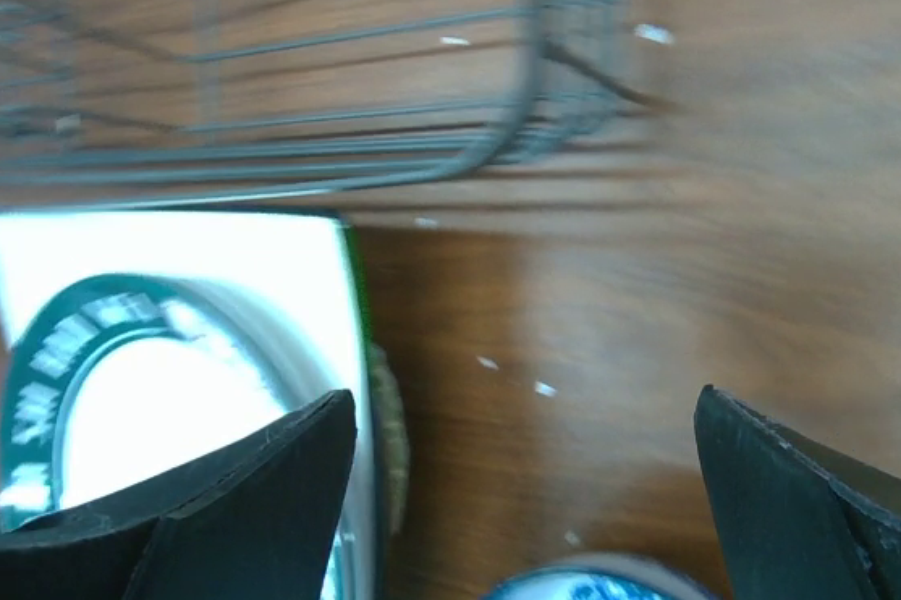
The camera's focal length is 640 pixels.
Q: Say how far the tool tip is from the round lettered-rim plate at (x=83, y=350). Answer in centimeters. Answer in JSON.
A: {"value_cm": 22.0}
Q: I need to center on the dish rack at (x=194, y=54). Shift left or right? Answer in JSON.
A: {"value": "left"}
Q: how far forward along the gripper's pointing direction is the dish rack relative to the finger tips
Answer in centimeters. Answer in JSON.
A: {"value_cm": 22.4}
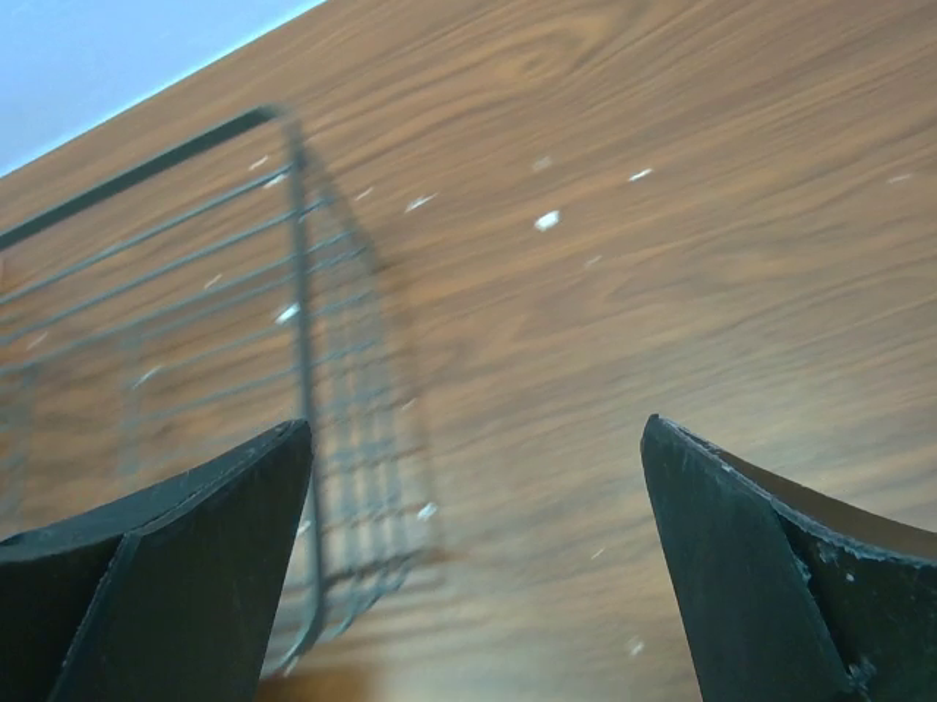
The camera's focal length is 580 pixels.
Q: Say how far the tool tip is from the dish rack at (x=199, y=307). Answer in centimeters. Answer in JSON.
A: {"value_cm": 34.5}
